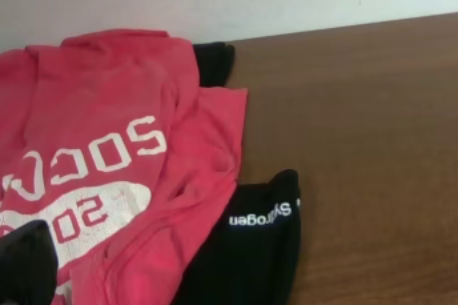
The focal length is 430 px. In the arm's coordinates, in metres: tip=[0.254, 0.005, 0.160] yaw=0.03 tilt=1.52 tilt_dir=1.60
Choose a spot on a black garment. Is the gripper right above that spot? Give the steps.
Black garment: pixel (245, 256)
Spot straight below the gripper: below the picture
Gap right in the picture ≈ -0.032 m
Gap up in the picture ≈ 0.129 m
Picture right, in the arm's axes = (cos(yaw), sin(yaw)) = (cos(0.03), sin(0.03)) = (1.000, 0.030)
Picture up, in the arm's axes = (-sin(yaw), cos(yaw)) = (-0.030, 1.000)
Move = gap right × picture right + gap up × picture up = -0.032 × (1.000, 0.030) + 0.129 × (-0.030, 1.000) = (-0.036, 0.128) m
New position = tip + move = (0.254, 0.005) + (-0.036, 0.128) = (0.218, 0.133) m
Length of the move = √((-0.036)² + 0.128²) = 0.133 m
Lined up (within 0.02 m)? 0.133 ≥ 0.02, so no
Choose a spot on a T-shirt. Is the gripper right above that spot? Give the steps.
T-shirt: pixel (93, 155)
Spot straight below the gripper: below the picture
Gap right in the picture ≈ -0.165 m
Gap up in the picture ≈ 0.227 m
Picture right, in the arm's axes = (cos(yaw), sin(yaw)) = (cos(0.03), sin(0.03)) = (1.000, 0.030)
Picture up, in the arm's axes = (-sin(yaw), cos(yaw)) = (-0.030, 1.000)
Move = gap right × picture right + gap up × picture up = -0.165 × (1.000, 0.030) + 0.227 × (-0.030, 1.000) = (-0.172, 0.222) m
New position = tip + move = (0.254, 0.005) + (-0.172, 0.222) = (0.082, 0.227) m
Length of the move = √((-0.172)² + 0.222²) = 0.281 m
Lined up (within 0.02 m)? 0.281 ≥ 0.02, so no
